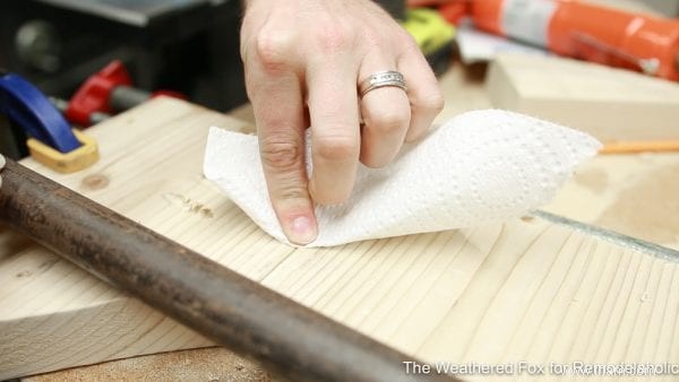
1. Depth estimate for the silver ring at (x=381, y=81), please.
0.425 m
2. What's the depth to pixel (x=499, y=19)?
0.774 m
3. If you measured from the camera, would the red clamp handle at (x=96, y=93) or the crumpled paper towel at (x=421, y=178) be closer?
The crumpled paper towel
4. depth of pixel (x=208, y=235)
0.442 m
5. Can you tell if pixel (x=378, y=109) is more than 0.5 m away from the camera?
Nope
